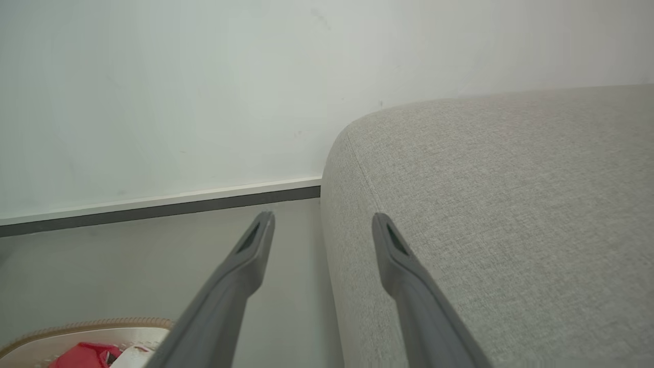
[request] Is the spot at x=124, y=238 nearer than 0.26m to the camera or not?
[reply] No.
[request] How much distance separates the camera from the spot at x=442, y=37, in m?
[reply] 0.493
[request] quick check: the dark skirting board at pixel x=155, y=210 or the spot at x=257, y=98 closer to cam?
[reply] spot at x=257, y=98
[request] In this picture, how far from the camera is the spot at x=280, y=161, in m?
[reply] 0.633
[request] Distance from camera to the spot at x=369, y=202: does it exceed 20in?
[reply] No.
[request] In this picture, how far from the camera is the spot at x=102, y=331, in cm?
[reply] 32.8
